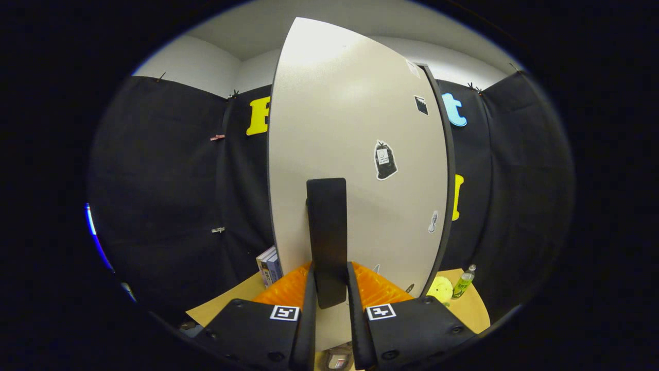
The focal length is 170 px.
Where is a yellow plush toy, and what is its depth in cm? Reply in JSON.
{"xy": [440, 289], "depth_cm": 44.9}
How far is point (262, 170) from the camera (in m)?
0.876
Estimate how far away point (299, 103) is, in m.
0.135
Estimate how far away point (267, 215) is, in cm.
88.2
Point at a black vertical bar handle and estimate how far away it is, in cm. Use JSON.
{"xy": [326, 221], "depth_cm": 11.7}
